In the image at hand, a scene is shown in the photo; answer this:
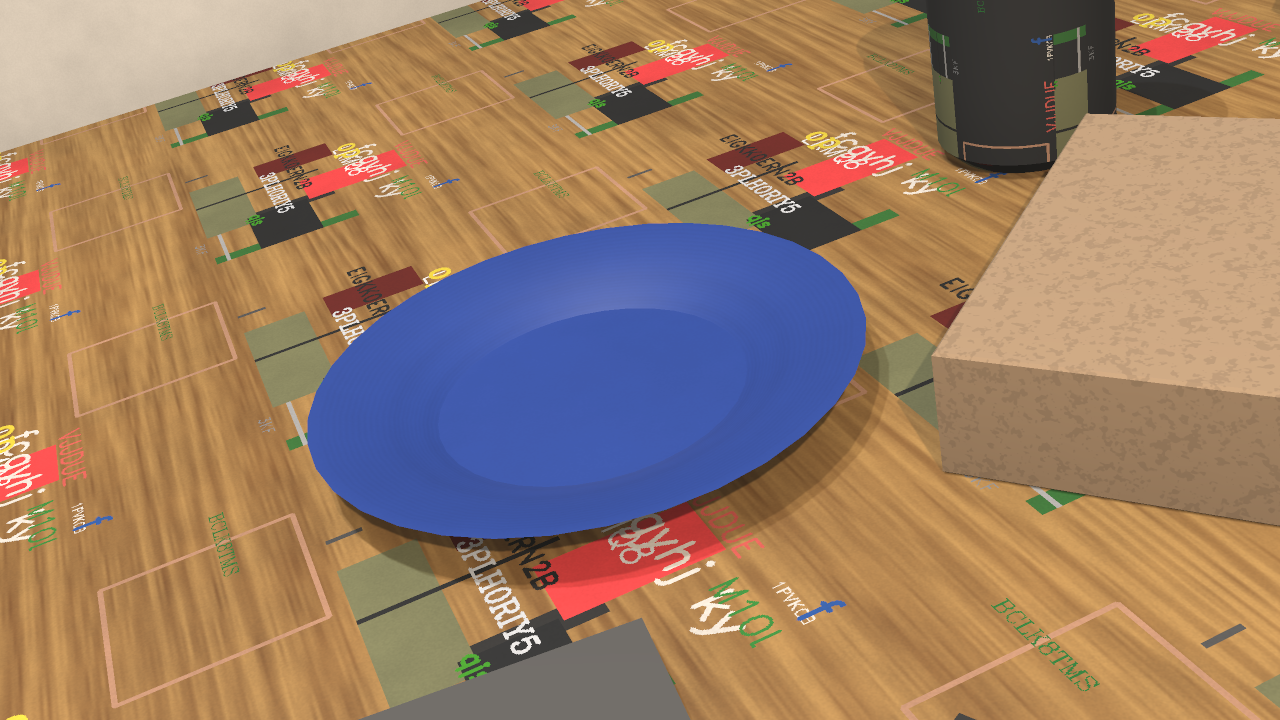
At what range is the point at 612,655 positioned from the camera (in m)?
0.332

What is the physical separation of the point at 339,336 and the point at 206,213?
0.165 m

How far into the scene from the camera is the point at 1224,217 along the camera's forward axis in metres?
0.386

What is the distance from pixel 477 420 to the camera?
1.433 ft

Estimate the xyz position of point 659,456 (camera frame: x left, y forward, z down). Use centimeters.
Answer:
(-0.6, 40.2, 2.8)

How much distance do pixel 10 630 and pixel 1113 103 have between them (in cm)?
40.6

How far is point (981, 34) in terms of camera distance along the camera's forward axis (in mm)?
488

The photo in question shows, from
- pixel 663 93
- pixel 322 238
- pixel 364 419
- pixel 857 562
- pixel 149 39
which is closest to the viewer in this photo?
pixel 857 562

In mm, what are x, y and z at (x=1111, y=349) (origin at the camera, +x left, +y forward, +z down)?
(-115, 343, -3)

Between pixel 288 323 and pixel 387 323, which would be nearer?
pixel 387 323

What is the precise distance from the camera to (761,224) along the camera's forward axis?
52.2cm

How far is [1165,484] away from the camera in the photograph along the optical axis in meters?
0.344

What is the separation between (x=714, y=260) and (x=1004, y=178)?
4.69 inches

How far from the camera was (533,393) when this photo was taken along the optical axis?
1.456 ft

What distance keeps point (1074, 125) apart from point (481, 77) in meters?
0.331

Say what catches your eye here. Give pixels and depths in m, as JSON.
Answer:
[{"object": "plate", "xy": [586, 380], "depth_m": 0.444}]

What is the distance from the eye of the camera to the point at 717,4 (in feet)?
2.462

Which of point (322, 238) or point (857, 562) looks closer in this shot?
point (857, 562)
